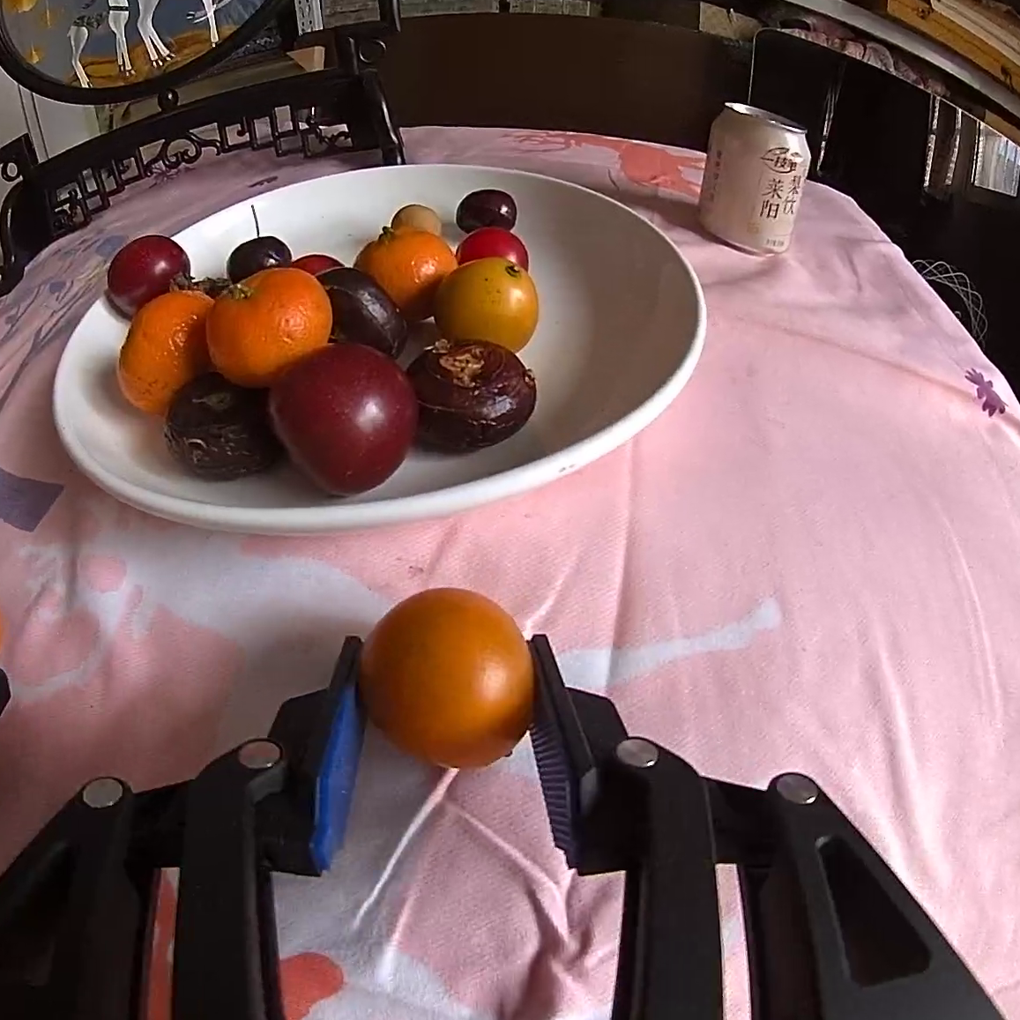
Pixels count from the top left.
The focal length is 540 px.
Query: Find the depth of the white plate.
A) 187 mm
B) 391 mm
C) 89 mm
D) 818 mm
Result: A
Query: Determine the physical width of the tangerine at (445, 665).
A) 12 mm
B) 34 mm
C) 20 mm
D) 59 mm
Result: B
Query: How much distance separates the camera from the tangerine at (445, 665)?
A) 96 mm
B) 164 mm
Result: A
